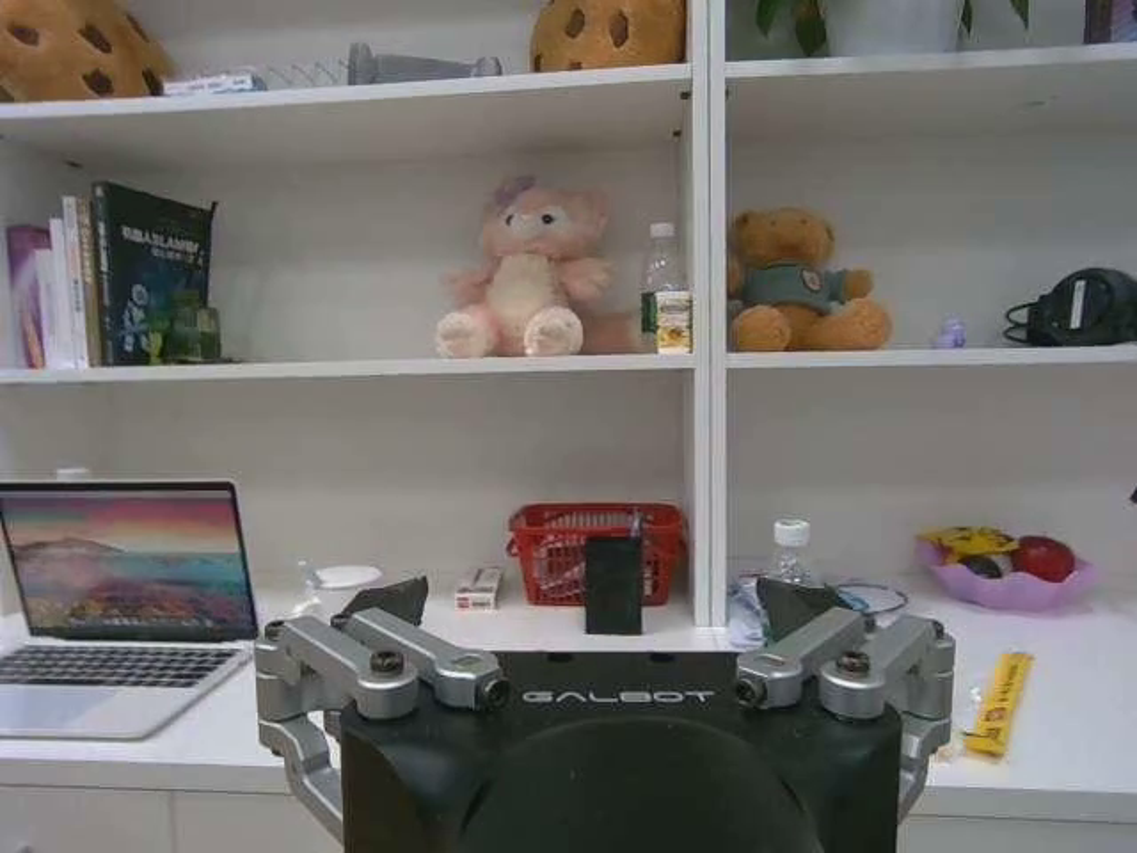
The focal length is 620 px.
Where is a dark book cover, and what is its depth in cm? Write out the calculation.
Pixel: (155, 239)
Edge pixels: (98, 273), (208, 273)
Apparent size = 208 - 98 = 110 px
True size ≈ 15.7 cm
Depth = focal length · true size / apparent size = 620 · 15.7 / 110 = 88.5 cm
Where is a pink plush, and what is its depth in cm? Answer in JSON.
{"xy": [523, 306], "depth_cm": 81.1}
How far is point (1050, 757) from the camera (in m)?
0.51
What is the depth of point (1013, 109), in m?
0.79
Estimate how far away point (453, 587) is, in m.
0.90
